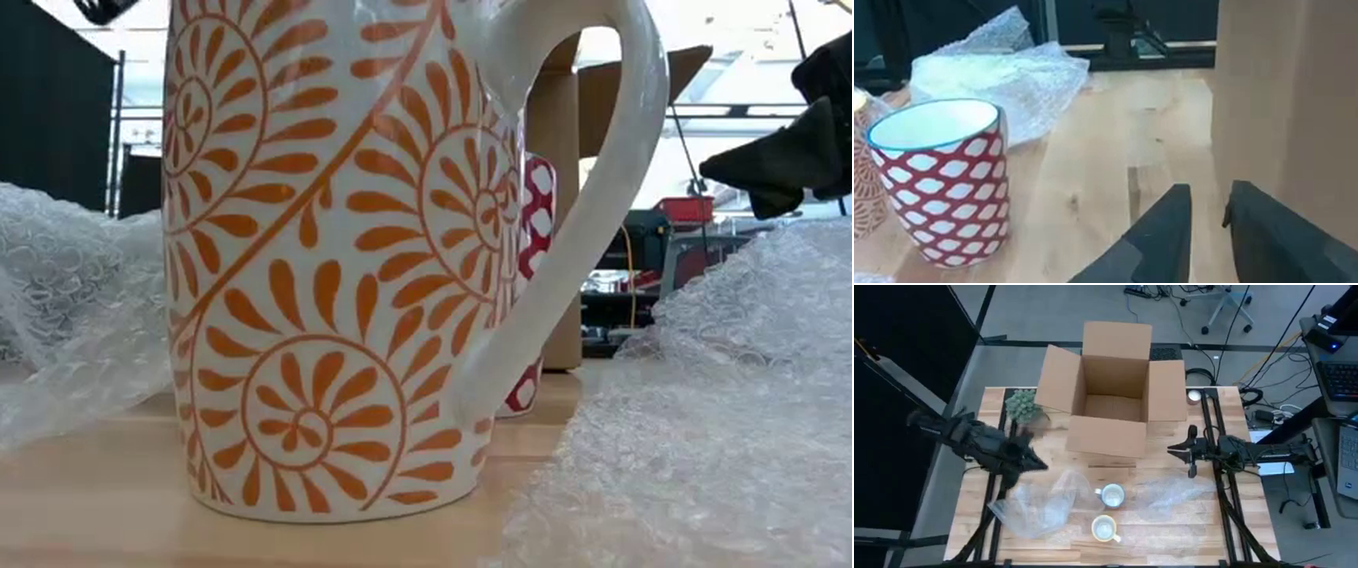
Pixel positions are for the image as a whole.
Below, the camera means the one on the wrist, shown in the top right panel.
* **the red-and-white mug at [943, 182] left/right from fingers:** 0.157 m to the left
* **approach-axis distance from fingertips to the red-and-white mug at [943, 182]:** 0.149 m
